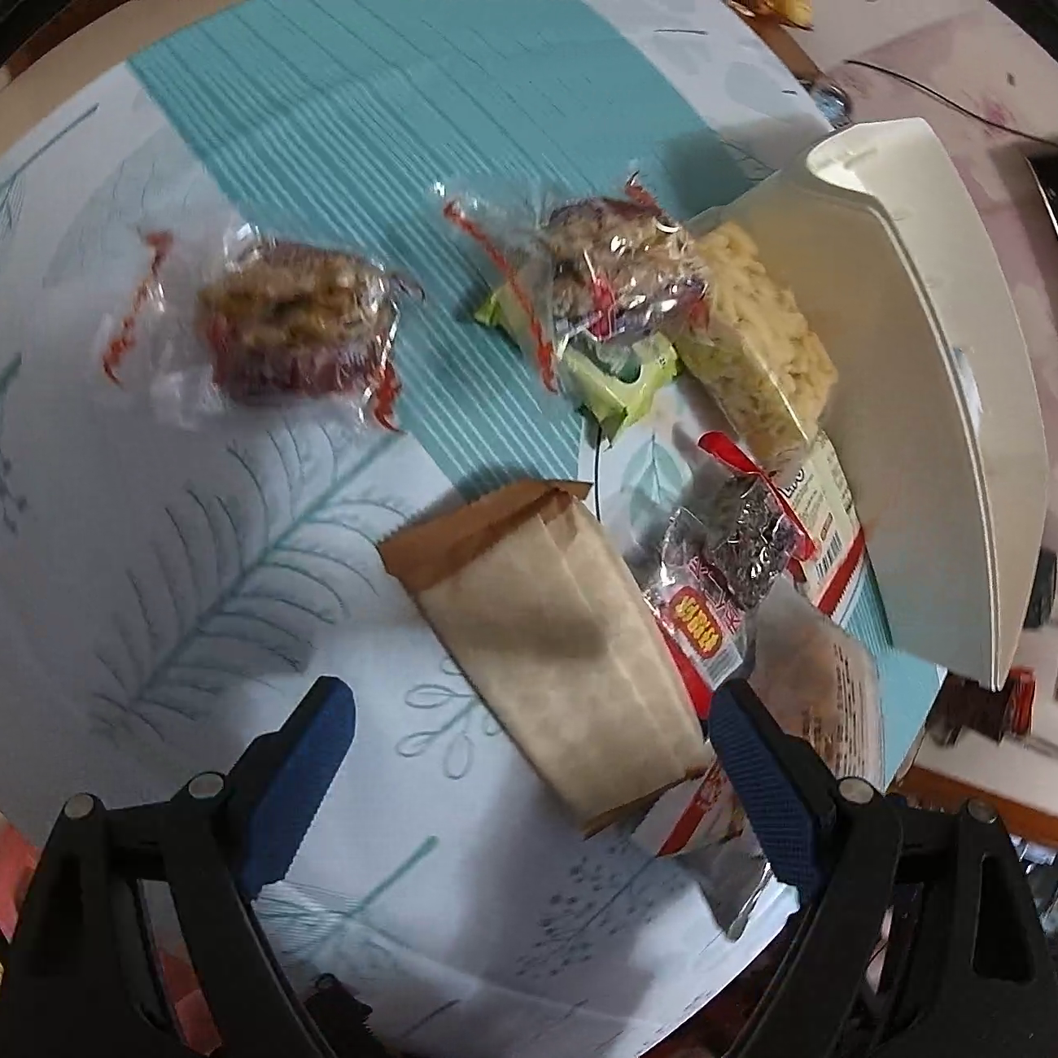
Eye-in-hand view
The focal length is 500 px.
Prompt: To push the nut cake off the farther of the photo's left and right edges, which side of it do I poke, left or right?
Response: left

Prompt: If the camera swivels sideways, in which direction, left or right, is the nut cake lost before it is ever centred?
Response: right

